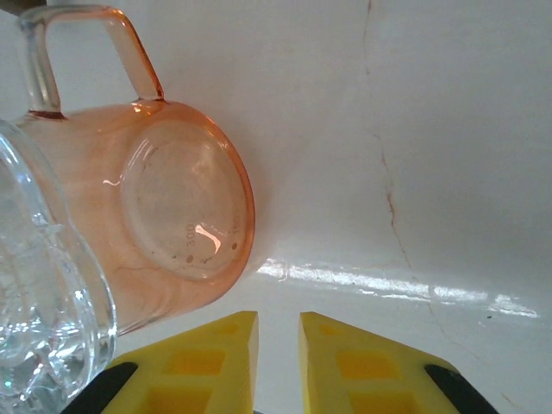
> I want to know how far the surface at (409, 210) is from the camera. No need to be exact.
About 0.13 m.
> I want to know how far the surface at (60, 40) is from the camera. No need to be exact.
About 0.20 m.
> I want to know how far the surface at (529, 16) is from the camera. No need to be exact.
About 0.11 m.
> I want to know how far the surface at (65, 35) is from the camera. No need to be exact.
About 0.19 m.
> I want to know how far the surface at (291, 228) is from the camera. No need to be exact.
About 0.15 m.
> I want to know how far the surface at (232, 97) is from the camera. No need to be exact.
About 0.16 m.
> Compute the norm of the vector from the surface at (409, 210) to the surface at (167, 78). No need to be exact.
About 0.13 m.
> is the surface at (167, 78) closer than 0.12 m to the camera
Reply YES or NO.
NO.
